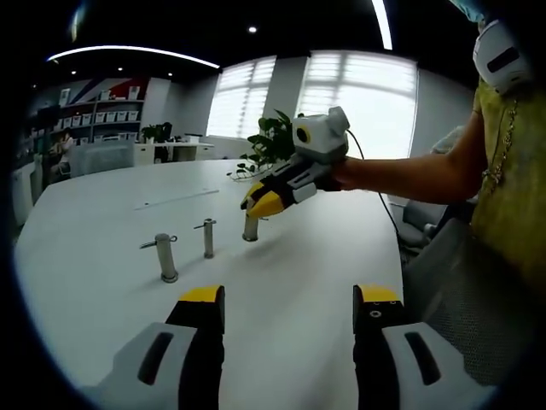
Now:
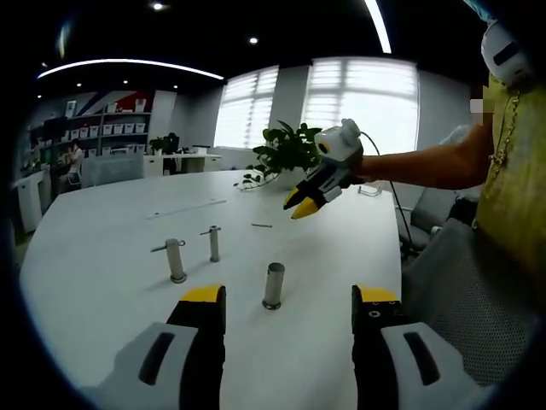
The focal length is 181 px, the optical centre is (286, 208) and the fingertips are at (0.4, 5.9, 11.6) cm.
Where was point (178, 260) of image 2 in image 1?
[169, 257]
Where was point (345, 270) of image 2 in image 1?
[342, 268]
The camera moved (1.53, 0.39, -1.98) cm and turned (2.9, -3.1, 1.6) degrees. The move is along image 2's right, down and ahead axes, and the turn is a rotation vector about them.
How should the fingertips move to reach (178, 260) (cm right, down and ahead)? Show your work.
Same point in image 1: (169, 257)
Lens distortion: too large to triangulate
Estimated depth ≈ 21.2 cm
Right of the camera ≈ -15.1 cm
Down from the camera ≈ 7.3 cm
From the fingertips = (right, down, depth) − fingertips = (-15.1, 7.3, 21.2) − (0.4, 5.9, 11.6) = (-15.5, 1.4, 9.6) cm
Is that point where the fingertips would close? no
